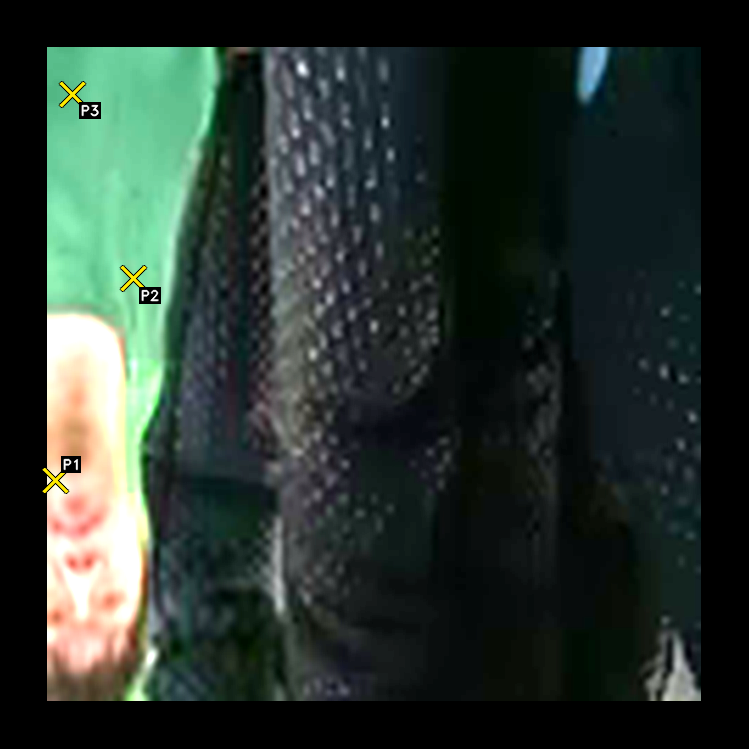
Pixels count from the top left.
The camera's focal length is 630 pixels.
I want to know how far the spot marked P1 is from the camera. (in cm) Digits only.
67.6

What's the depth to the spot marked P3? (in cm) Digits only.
68.3

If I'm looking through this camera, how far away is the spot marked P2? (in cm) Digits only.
76.2

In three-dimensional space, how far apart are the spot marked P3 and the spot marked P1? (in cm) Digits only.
22.9

